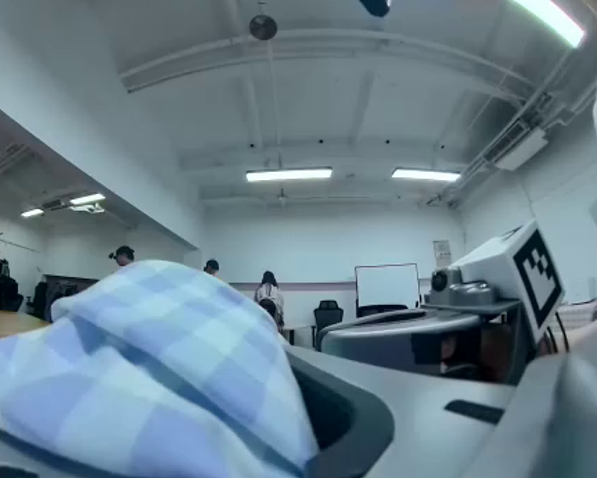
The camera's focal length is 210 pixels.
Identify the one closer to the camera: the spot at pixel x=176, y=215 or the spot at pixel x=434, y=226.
the spot at pixel x=176, y=215
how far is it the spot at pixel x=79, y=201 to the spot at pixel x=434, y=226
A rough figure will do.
6.9 m
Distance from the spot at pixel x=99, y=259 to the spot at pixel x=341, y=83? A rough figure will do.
5.6 m
